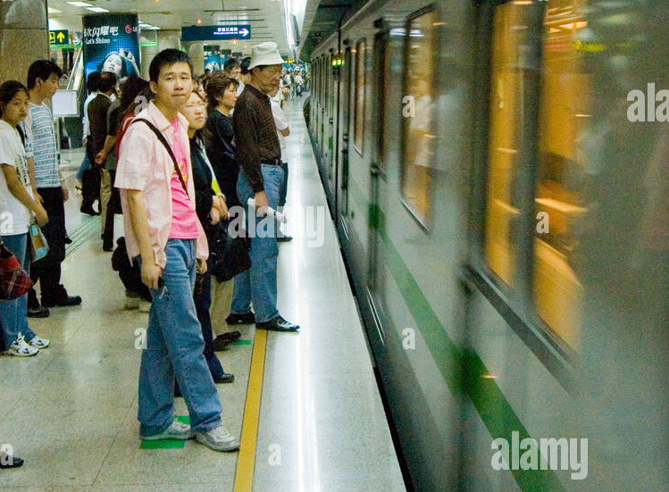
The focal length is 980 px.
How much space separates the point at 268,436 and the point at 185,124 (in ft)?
5.54

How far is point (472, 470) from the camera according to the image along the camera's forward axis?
352 centimetres

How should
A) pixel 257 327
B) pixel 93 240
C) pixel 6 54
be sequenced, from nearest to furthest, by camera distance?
pixel 257 327 < pixel 93 240 < pixel 6 54

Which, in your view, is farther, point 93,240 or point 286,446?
point 93,240

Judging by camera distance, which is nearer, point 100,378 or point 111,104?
point 100,378

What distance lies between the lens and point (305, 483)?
453cm

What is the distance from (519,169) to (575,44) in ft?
1.95

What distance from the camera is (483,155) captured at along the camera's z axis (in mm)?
3502

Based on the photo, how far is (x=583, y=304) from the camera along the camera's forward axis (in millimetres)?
2298

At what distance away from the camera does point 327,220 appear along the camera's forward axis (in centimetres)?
1374

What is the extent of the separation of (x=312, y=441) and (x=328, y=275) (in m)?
4.53

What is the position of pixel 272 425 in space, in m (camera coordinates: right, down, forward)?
(-0.34, 0.98, 5.31)

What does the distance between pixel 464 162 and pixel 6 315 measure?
380cm

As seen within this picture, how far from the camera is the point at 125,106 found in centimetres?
704

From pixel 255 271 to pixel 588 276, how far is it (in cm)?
502

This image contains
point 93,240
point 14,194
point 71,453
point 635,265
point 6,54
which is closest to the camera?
point 635,265

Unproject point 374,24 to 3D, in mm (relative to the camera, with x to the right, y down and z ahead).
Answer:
(293, -1635, 7295)

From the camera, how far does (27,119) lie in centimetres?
656

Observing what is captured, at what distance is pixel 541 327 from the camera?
8.88 ft

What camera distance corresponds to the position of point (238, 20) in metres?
30.1

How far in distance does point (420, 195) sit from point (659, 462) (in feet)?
10.4

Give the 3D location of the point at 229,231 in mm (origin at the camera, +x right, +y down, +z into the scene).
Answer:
(-685, -93, 6376)

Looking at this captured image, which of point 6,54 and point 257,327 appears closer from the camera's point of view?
point 257,327
